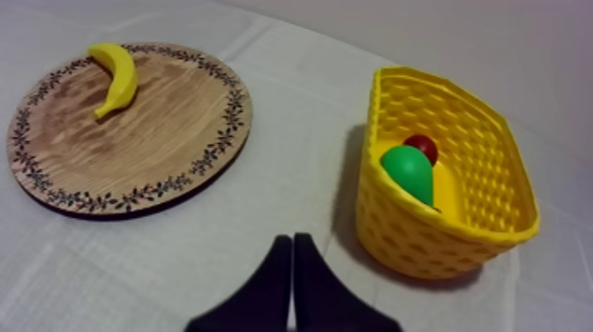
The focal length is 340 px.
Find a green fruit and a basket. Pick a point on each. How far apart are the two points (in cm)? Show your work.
Green fruit: at (404, 162), depth ≈ 33.4 cm
Basket: at (431, 244), depth ≈ 25.0 cm
Offset in the image plane ≈ 6.5 cm
Depth offset = 33.4 - 25.0 = 8.4 cm
Straight-line distance = √(offset in the image plane² + depth offset²) = √(6.5² + 8.4²) = 10.6 cm
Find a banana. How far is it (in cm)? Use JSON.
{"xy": [112, 56], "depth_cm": 37.6}
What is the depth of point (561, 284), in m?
0.34
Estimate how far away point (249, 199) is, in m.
0.33
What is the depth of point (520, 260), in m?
0.35
